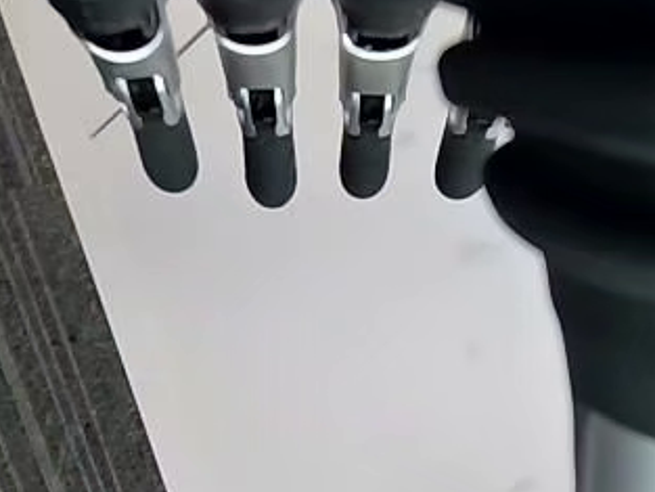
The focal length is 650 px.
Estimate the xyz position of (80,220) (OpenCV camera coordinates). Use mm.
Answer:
(-247, -23, 668)

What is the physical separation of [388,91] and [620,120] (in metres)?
0.106

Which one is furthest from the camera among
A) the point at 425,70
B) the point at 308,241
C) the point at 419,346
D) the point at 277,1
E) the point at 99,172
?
the point at 99,172

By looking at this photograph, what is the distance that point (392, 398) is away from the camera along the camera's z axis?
0.374m

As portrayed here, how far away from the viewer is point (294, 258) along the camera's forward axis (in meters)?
0.418

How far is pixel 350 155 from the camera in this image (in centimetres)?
16.8

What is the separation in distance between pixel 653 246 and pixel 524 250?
0.247 m

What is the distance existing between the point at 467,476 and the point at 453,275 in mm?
114

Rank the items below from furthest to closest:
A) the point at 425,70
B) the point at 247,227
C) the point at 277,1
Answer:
the point at 247,227 → the point at 425,70 → the point at 277,1

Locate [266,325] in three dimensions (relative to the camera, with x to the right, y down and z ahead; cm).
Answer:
(-4.4, 5.7, 45.9)

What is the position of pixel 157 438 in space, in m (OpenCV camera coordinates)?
(-0.174, 0.197, 0.651)

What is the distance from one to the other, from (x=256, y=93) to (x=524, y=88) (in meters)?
0.110

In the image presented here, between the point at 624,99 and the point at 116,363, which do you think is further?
the point at 116,363

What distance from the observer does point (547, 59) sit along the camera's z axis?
0.051 m

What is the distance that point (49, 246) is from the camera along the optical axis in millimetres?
653

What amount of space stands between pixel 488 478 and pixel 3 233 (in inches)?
20.17

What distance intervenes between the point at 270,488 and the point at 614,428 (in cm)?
49.7

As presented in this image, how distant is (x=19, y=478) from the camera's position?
591 mm

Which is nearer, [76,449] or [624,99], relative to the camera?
[624,99]

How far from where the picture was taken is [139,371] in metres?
0.647

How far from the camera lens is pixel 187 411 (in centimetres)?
58.6

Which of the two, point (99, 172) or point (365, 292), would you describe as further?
point (99, 172)

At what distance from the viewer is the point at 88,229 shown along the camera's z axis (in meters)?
0.651
